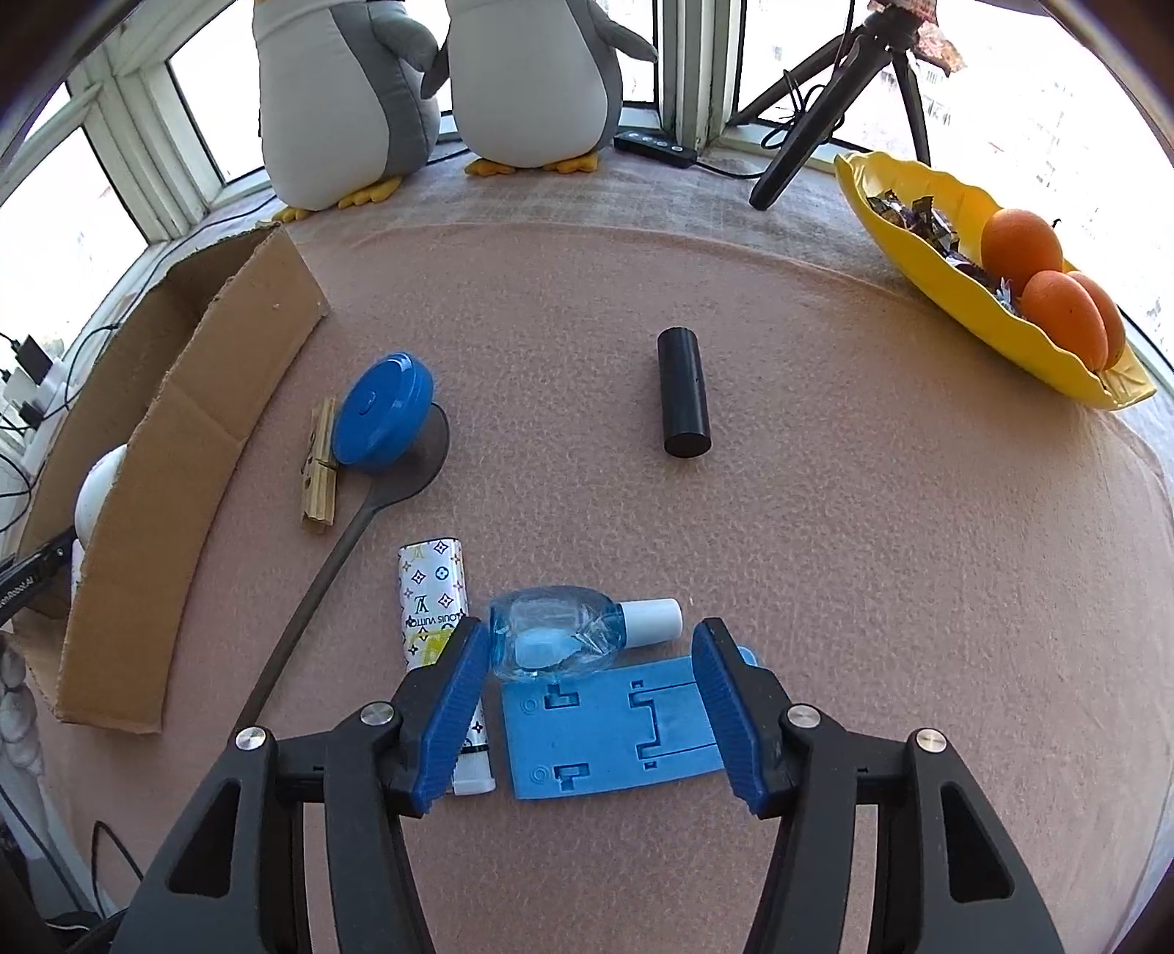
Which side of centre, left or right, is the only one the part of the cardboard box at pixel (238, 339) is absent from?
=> Right
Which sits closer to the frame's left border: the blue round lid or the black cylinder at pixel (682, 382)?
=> The blue round lid
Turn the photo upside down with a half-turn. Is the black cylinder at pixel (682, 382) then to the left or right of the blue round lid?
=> Left
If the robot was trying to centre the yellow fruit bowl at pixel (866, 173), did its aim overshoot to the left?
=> Yes
